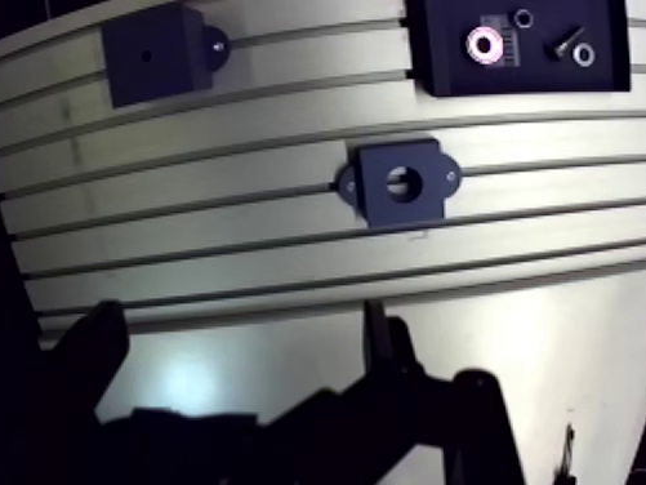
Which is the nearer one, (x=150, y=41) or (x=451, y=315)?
(x=150, y=41)

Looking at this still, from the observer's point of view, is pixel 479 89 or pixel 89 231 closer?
pixel 479 89

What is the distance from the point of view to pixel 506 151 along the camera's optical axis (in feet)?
1.515

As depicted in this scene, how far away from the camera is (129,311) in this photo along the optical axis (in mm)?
527

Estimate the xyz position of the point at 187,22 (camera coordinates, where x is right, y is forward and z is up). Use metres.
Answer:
(-0.111, 0.366, 0.180)

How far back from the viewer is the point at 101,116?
0.450 metres

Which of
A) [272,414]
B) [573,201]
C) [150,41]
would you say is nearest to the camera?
[150,41]

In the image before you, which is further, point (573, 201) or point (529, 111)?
point (573, 201)

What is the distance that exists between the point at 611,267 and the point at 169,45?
0.513 metres

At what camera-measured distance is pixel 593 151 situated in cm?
45.8

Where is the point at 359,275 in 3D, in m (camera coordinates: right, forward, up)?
(0.038, 0.518, -0.034)

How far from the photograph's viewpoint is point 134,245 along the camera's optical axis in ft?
1.633

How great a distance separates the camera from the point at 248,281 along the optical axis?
20.13 inches

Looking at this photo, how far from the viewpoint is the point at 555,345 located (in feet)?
1.725

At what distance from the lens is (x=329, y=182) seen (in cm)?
47.4

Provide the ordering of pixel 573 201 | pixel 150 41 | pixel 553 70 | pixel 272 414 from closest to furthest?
pixel 150 41, pixel 553 70, pixel 573 201, pixel 272 414

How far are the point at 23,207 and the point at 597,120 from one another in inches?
24.79

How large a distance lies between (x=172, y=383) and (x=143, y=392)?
0.141ft

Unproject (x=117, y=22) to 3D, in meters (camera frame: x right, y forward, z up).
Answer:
(-0.169, 0.354, 0.182)

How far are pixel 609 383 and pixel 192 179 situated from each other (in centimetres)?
56.1

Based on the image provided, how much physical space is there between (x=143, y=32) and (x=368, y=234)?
0.287 meters

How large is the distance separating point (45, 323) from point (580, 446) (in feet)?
2.398

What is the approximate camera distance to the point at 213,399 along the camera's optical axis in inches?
21.59
